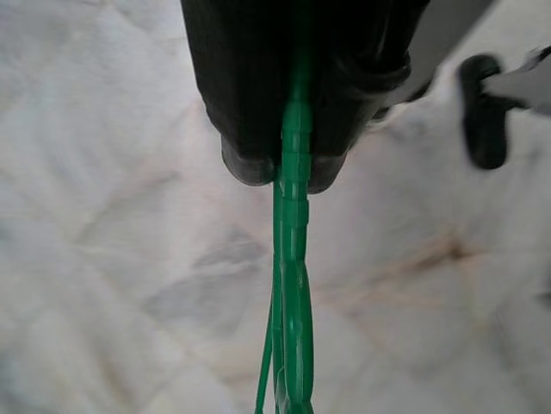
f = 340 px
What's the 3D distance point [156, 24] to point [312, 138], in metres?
I get 0.690 m.
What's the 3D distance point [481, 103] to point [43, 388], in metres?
I get 1.092 m.
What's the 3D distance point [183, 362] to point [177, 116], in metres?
I get 0.460 m.
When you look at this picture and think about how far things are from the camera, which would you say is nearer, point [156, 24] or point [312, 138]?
Point [312, 138].
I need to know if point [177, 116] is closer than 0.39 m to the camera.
Nope.
